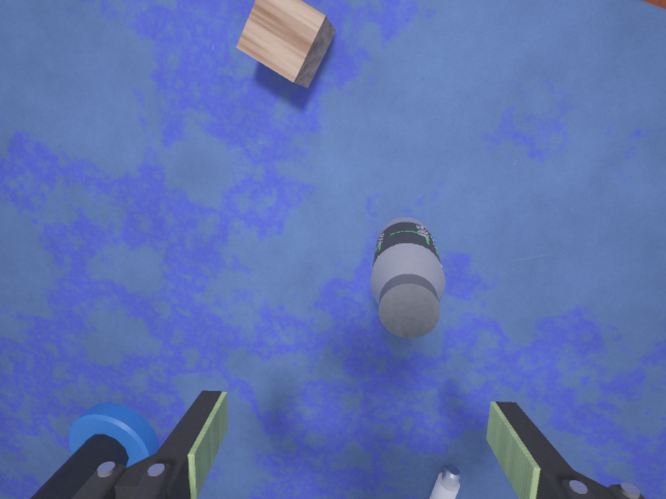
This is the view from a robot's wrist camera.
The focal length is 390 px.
* **sensor-to-pixel column 372, row 434 distance (inches):** 14.0
* **more distant of the bottle at column 407, row 278 / the cube at column 287, row 37:** cube
* **d(the bottle at column 407, row 278, the cube at column 287, row 37) (inches):** 6.1
